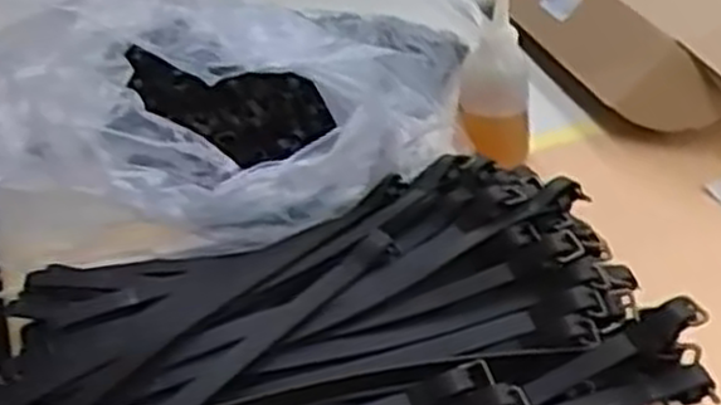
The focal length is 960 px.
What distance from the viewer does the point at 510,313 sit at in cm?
60.9

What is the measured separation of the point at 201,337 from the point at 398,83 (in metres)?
0.304

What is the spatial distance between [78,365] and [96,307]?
0.182 feet

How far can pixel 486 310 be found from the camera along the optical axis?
612mm

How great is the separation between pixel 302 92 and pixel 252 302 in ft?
0.846

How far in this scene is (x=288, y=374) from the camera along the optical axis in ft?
1.909

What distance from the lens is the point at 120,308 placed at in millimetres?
614

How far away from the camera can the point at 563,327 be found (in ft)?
1.900

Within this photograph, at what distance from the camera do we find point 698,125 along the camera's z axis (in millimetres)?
838

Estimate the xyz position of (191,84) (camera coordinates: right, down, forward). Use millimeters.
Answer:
(-144, -100, 811)

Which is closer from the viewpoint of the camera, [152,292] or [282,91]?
[152,292]

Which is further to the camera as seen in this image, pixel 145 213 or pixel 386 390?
pixel 145 213

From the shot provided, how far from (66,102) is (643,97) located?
47.8 centimetres

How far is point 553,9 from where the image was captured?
3.184ft

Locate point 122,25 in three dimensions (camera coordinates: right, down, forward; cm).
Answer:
(-22.0, -16.3, 87.8)

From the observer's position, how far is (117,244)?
66.6 centimetres

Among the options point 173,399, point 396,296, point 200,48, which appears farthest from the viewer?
point 200,48

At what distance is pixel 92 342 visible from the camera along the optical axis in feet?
1.945

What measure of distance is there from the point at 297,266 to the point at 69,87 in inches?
9.34

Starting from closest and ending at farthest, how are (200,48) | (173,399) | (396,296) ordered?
(173,399), (396,296), (200,48)

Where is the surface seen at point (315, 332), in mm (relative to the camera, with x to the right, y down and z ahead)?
(-29, 82, 603)

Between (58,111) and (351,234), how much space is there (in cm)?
24.7
